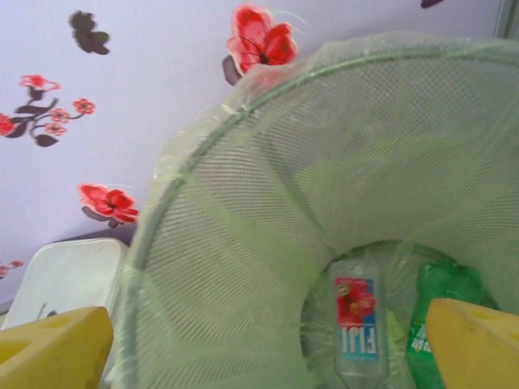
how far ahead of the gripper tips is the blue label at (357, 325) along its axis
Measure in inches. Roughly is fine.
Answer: 8
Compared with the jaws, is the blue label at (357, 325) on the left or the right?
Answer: right
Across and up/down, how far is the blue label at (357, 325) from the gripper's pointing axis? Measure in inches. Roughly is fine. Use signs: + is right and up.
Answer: (4, -9)
